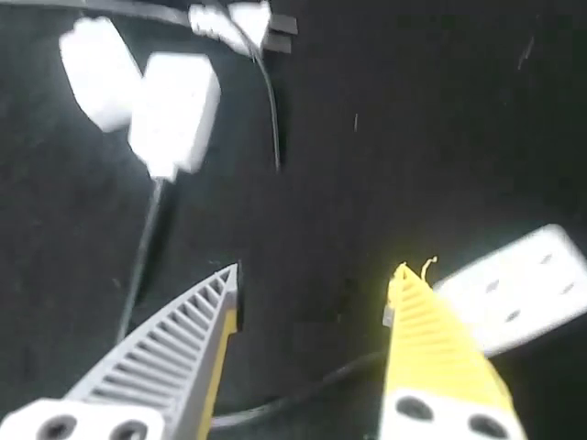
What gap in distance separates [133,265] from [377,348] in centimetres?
10.7

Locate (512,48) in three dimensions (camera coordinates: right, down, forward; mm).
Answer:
(108, -78, 197)

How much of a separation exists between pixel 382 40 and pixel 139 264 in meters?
0.156

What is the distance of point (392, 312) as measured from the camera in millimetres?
106

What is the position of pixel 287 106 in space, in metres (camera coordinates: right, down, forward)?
(0.002, -0.051, 0.199)

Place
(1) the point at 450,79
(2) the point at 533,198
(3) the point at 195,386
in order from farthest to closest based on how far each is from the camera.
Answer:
(1) the point at 450,79, (2) the point at 533,198, (3) the point at 195,386

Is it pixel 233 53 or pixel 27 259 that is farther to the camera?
pixel 233 53

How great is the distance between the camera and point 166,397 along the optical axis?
0.248 ft

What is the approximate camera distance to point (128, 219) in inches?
7.36

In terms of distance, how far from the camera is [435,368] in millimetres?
85

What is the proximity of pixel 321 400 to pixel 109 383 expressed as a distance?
9.8 cm

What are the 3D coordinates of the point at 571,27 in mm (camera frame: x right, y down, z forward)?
(138, -89, 198)

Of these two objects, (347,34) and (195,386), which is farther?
(347,34)

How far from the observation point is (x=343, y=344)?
0.531 ft

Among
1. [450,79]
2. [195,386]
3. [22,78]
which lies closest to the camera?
[195,386]

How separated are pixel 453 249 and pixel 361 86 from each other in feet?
0.284

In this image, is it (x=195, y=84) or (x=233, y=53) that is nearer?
(x=195, y=84)

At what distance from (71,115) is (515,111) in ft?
0.688

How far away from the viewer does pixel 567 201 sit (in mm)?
170

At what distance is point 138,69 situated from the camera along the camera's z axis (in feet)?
0.704

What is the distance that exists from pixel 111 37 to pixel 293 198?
0.118 meters

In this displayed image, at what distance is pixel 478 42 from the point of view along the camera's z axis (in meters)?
0.200

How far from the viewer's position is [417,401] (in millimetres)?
76
